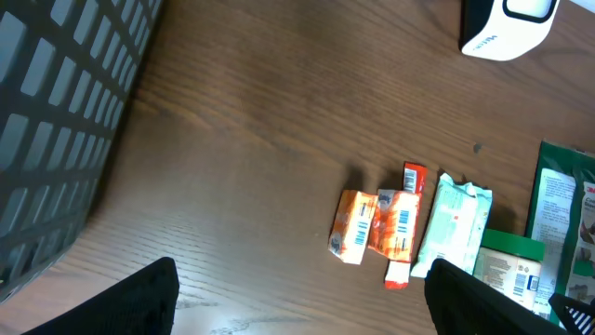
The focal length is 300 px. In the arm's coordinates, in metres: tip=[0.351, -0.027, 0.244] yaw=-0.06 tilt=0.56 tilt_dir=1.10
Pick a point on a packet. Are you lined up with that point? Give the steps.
Packet: at (348, 238)
Where the gripper would land: (243, 208)
Gap right in the picture ≈ 0.103 m
Gap up in the picture ≈ -0.027 m
Picture right, in the arm's axes = (cos(yaw), sin(yaw)) = (cos(-0.06), sin(-0.06)) = (0.998, -0.060)
Picture up, in the arm's axes = (-sin(yaw), cos(yaw)) = (0.060, 0.998)
Move = gap right × picture right + gap up × picture up = 0.103 × (0.998, -0.060) + (-0.027) × (0.060, 0.998) = (0.101, -0.033) m
Goal = tip + move = (0.351, -0.027) + (0.101, -0.033) = (0.452, -0.060) m
Distance to move = √(0.101² + (-0.033)²) = 0.106 m
Lined up (within 0.02 m)? 0.106 ≥ 0.02, so no
